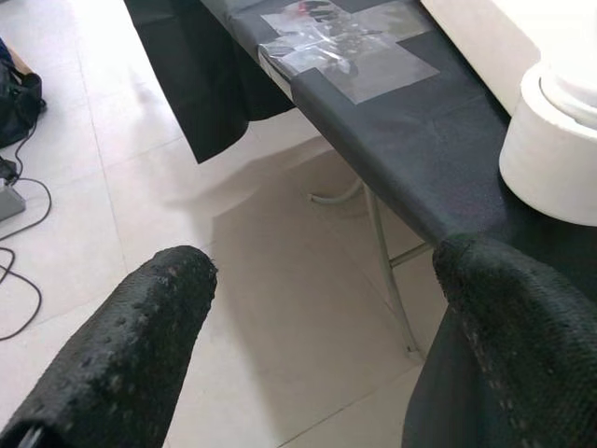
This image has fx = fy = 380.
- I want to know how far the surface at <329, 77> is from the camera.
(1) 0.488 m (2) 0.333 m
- 2
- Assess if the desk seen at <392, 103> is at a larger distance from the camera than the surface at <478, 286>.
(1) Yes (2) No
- 1
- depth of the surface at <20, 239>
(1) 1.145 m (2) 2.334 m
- 1
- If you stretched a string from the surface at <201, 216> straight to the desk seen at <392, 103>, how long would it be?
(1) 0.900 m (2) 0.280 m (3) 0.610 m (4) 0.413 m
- 1
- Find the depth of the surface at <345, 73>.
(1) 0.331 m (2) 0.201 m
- 1
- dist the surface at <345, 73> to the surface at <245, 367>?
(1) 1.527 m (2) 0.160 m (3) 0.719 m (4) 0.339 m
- 3
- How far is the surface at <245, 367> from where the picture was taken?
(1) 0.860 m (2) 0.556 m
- 1
